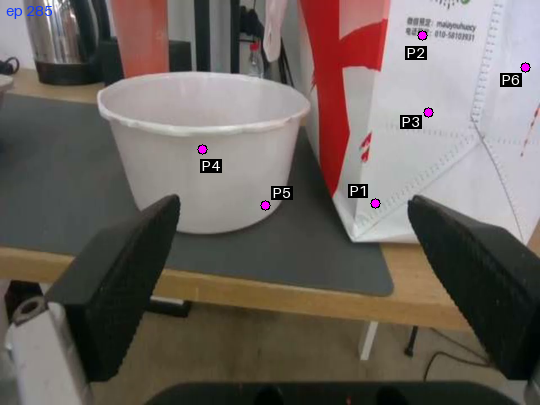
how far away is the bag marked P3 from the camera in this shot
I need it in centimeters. 28.3 cm
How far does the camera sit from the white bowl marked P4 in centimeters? 25.9 cm
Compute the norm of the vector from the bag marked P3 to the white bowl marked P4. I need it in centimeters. 23.2 cm
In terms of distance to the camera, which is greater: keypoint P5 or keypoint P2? keypoint P5
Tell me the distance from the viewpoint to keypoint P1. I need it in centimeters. 30.8 cm
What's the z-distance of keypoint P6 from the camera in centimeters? 26.5 cm
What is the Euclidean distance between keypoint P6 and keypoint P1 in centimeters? 16.9 cm
